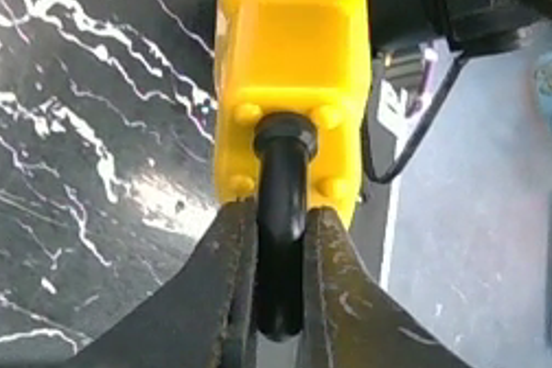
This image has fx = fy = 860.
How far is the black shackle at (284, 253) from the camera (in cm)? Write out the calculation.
Actual size ≈ 3.5 cm
Edges: (284, 115), (284, 336)
Apparent size = 336 - 115 = 221 px
Depth = focal length × actual size / apparent size = 860 × 3.5 / 221 = 13.6 cm
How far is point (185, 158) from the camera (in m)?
0.451
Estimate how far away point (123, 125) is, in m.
0.419
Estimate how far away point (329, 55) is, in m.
0.146
